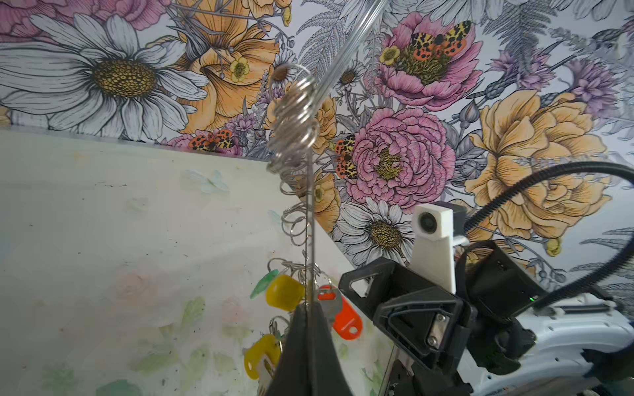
Q: Work out whether the spot at x=405, y=329 or the spot at x=66, y=34 is the more distant one.
1) the spot at x=66, y=34
2) the spot at x=405, y=329
A: 1)
Q: How far away does the spot at x=328, y=102 sit from the point where this was shot?
1) 29.8 cm
2) 87.3 cm
3) 51.0 cm
A: 2)
Q: Camera-to-spot at x=312, y=15 range?
1) 41.7 cm
2) 150.6 cm
3) 98.1 cm
4) 64.0 cm
A: 4)
